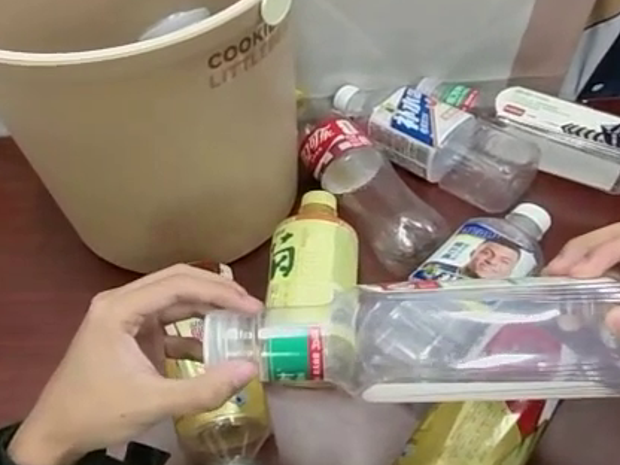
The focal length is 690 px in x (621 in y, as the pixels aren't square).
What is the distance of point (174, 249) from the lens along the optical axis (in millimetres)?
551

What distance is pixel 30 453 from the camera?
33.3cm

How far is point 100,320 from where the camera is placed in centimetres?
33.6

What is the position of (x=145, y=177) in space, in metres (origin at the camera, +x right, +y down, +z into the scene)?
(-0.115, -0.043, 0.471)

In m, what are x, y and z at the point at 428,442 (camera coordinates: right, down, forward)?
(0.071, 0.141, 0.448)

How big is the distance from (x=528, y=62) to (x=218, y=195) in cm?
35.8

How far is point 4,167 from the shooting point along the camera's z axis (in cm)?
70.7

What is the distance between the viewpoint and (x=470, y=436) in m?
0.440

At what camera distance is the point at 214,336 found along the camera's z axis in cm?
34.4

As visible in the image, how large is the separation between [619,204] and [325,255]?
0.282 metres

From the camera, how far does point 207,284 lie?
34.6cm

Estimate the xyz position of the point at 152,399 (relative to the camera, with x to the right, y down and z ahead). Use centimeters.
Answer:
(-7.5, 8.6, 32.5)

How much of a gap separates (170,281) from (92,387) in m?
0.066

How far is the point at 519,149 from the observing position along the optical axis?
1.973ft

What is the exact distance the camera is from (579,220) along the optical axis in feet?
2.054
